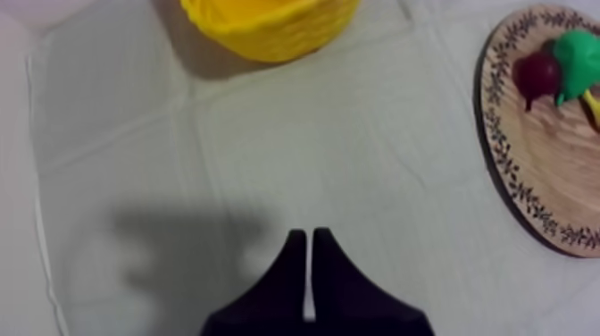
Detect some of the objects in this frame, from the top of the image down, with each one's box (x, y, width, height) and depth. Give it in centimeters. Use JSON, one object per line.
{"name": "yellow basket", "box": [180, 0, 179, 63], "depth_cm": 26.1}
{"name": "round wooden board", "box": [474, 5, 126, 252], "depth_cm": 31.3}
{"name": "toy beet", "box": [553, 30, 47, 75], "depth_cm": 27.8}
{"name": "toy beet", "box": [513, 52, 49, 59], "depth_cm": 29.7}

